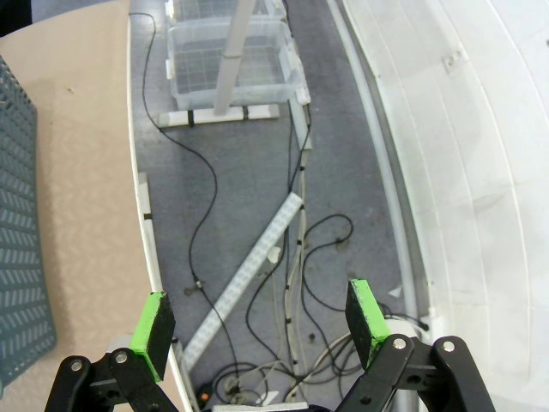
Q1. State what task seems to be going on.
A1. Unclear; the gripper is open and holding nothing.

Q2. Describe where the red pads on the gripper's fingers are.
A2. The pads on the gripper's fingers are bright green, not red, and they are near the bottom of the photo on the left and right.

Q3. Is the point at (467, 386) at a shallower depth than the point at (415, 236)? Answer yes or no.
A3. Yes

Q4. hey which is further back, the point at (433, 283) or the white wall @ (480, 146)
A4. Farther: the point at (433, 283)

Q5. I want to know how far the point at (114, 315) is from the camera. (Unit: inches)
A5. Approximately 10.5 in.

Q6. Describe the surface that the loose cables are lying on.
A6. The cables are lying on a grey floor.

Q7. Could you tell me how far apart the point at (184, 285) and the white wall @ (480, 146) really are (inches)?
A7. The distance is about 46.6 in.

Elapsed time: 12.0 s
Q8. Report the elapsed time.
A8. The elapsed time is 12.0 s.

